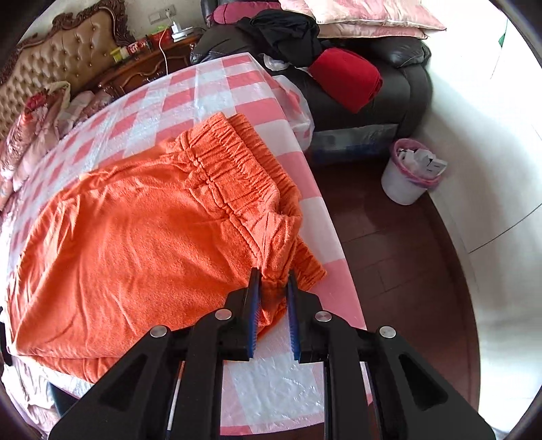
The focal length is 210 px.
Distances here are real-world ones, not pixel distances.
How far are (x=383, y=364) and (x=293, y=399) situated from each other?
0.104 m

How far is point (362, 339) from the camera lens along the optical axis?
6.8 cm

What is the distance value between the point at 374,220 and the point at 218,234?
0.791 meters

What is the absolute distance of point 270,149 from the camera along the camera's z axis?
0.674 ft

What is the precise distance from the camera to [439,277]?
67.5cm

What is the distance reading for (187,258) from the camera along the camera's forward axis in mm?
145

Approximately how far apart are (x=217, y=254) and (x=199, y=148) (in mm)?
104

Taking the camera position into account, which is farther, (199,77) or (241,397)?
(199,77)

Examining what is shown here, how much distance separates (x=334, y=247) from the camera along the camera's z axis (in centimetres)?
16.0

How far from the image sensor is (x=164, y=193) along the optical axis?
0.173 metres

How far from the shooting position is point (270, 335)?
135 millimetres

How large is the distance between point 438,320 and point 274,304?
2.980 feet

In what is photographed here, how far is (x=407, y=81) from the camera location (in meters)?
0.505

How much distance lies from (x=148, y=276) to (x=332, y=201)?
2.605ft

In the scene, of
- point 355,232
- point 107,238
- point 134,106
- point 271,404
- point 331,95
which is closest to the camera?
point 271,404

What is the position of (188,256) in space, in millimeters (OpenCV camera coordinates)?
(-62, 22, 146)

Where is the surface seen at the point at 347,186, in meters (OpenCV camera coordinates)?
(0.322, -0.172, 0.866)

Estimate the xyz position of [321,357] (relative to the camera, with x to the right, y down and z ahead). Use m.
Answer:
(0.018, 0.047, 0.064)

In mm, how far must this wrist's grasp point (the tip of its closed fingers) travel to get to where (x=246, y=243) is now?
37

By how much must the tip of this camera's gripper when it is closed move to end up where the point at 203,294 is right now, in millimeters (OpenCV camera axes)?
(-49, 11, 5)

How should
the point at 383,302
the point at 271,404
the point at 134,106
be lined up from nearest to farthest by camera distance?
1. the point at 271,404
2. the point at 134,106
3. the point at 383,302

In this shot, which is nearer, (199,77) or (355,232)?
(199,77)

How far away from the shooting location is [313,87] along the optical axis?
50.3cm

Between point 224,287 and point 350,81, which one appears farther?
point 350,81

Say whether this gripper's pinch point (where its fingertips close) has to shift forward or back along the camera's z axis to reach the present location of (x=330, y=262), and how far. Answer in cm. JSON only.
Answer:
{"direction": "forward", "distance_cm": 2.6}

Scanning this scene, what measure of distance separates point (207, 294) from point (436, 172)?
820 millimetres

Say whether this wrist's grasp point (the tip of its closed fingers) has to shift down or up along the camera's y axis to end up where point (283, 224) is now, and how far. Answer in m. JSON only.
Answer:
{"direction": "up", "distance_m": 0.038}
